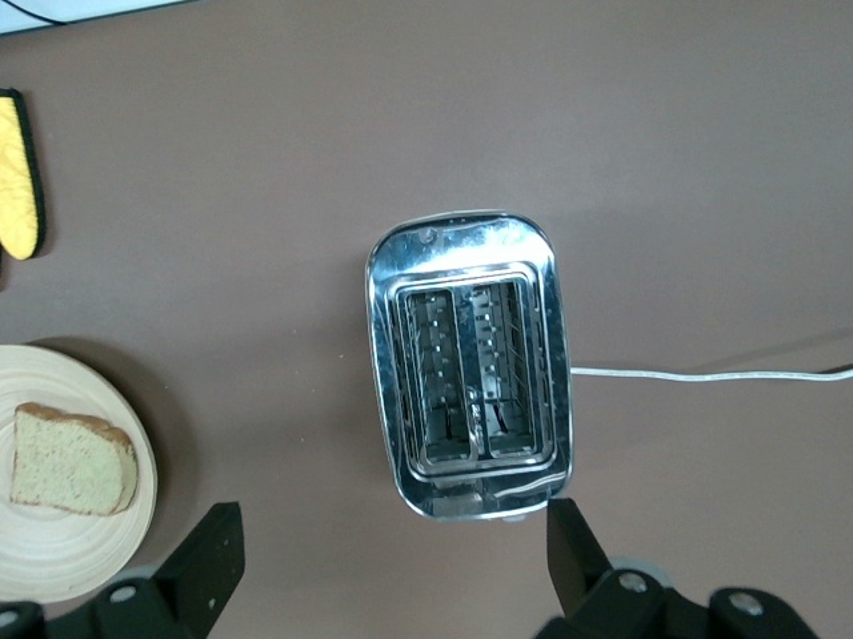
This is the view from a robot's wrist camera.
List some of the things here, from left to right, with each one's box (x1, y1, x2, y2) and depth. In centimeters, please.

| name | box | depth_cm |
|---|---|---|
| white plate | [0, 345, 157, 603] | 61.0 |
| bread slice | [11, 403, 139, 515] | 58.3 |
| silver toaster | [367, 212, 572, 519] | 40.9 |

